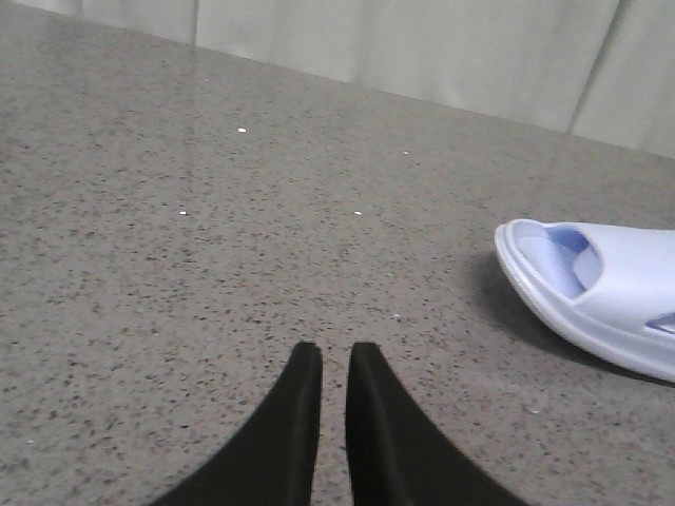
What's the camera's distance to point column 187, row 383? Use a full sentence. Judging by eye, point column 187, row 383 is 0.213 m from the camera.
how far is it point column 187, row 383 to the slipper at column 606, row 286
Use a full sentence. A straight line from point column 187, row 383 to the slipper at column 606, row 286 would be 0.204 m long.
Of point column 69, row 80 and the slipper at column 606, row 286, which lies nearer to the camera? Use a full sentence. When point column 69, row 80 and the slipper at column 606, row 286 are compared by distance to the camera, the closer is the slipper at column 606, row 286.
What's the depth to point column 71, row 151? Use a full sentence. From the lens, point column 71, row 151 is about 0.340 m away.
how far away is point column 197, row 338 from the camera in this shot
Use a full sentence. The distance between the lens and point column 197, row 338 is 0.233 m.
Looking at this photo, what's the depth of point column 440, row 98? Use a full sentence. In this image, the depth of point column 440, row 98 is roughly 0.603 m.
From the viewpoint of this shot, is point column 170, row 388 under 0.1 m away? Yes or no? No
